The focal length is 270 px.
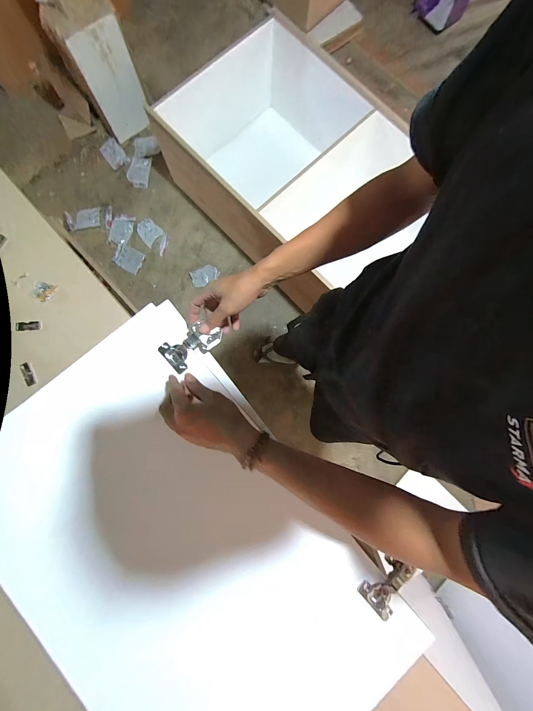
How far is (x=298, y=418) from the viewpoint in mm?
1469

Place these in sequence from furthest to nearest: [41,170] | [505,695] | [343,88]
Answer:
[41,170] → [343,88] → [505,695]

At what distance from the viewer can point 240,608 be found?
0.562 m

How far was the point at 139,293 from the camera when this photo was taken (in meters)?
1.517

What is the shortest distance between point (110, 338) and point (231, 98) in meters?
1.632

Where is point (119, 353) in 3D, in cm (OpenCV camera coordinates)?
(-26.3, -0.3, 48.2)

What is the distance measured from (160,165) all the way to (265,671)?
2297 mm

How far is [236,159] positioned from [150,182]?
1.842 feet

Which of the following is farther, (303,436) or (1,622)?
(303,436)

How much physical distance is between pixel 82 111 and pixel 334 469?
270.1 cm

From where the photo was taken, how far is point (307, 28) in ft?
5.438

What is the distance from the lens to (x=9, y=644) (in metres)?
0.572

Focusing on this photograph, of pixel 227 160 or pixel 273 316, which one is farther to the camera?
pixel 227 160

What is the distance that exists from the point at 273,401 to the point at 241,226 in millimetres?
916

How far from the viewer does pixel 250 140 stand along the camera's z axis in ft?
5.488

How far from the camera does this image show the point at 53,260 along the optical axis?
0.532m

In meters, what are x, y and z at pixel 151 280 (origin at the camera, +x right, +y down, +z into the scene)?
(-0.652, -0.424, 1.519)

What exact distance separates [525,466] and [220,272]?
4.993 feet

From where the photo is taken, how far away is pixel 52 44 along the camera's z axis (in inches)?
57.84

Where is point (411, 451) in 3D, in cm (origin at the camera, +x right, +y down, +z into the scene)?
(21.1, 14.0, 39.1)

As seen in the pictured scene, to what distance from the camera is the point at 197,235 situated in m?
1.583

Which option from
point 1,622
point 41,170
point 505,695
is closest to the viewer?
point 1,622

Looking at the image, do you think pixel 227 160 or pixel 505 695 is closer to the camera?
pixel 505 695
